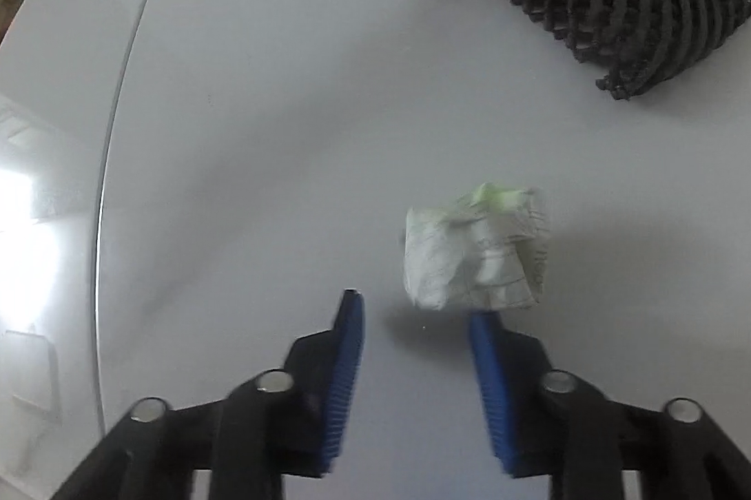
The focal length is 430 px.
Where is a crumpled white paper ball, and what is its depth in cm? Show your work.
Pixel: (475, 254)
Endpoints: (404, 247), (546, 247)
Size in pixels = 546 - 404 = 142 px
Actual size ≈ 3.7 cm
Depth = focal length * actual size / size in pixels = 430 * 3.7 / 142 = 11.2 cm
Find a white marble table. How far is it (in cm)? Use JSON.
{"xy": [279, 54], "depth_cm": 16.6}
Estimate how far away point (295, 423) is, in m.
0.070
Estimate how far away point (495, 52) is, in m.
0.152
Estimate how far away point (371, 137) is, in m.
0.149
